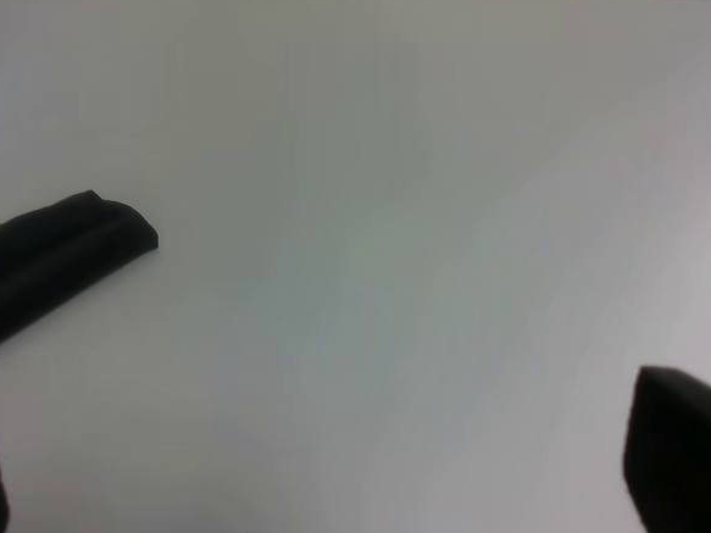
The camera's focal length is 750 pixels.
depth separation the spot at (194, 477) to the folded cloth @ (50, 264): 58 millimeters
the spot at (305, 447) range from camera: 386 millimeters
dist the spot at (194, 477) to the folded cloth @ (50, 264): 154 millimeters
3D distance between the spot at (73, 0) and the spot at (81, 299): 287 millimeters
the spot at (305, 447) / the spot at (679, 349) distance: 212 millimeters
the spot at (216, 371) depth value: 412 millimeters
